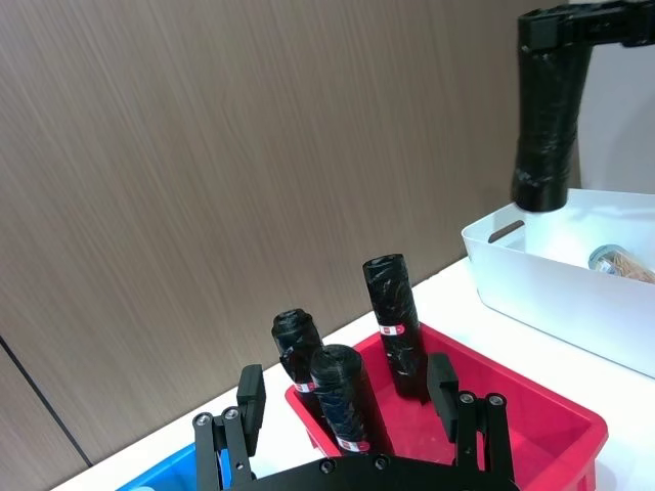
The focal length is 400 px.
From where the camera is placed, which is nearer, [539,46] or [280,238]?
[539,46]

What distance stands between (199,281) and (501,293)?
1.328ft

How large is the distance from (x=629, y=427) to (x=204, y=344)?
486 mm

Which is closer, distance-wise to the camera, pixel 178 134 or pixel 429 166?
pixel 178 134

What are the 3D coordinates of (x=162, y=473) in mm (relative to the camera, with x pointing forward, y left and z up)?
(371, 156, -217)

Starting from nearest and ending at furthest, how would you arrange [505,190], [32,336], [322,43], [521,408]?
1. [521,408]
2. [32,336]
3. [322,43]
4. [505,190]

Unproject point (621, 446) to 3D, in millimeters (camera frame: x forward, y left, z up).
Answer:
(349, -256, -181)

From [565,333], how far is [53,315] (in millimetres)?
600

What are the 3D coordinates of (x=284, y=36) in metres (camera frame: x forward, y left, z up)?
(0.526, 0.060, 0.267)

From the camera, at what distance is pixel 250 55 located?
512 mm

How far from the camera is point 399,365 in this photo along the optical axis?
449 mm

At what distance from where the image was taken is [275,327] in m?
0.38

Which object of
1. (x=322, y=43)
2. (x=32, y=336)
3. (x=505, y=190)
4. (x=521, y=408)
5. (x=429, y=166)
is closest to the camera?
(x=521, y=408)

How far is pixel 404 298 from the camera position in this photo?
0.43 meters

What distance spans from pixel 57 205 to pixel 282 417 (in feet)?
1.19

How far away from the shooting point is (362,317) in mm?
663

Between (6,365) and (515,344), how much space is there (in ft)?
1.97

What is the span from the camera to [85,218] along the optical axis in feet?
1.52

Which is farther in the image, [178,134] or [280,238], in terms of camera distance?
[280,238]

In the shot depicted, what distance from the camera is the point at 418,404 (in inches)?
17.78

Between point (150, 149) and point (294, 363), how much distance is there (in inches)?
12.10

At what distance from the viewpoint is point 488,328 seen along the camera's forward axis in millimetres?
543

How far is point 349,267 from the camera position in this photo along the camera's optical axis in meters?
0.64
